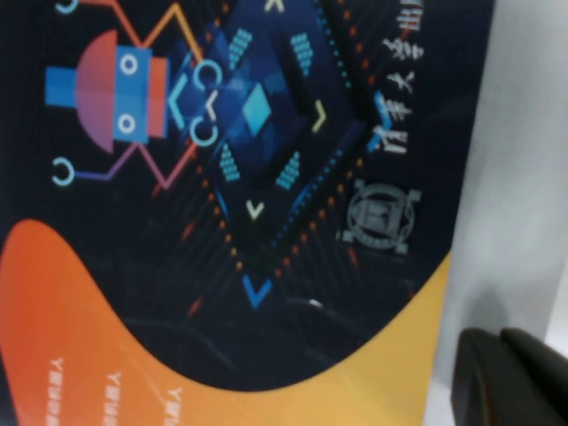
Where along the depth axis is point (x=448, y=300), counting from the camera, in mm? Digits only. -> 123
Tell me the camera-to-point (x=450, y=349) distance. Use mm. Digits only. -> 125
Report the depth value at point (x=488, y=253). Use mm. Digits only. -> 120
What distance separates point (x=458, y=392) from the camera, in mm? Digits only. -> 116
